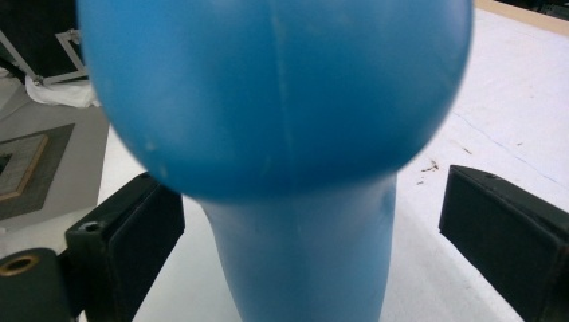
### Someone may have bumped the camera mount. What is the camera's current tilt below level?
44 degrees

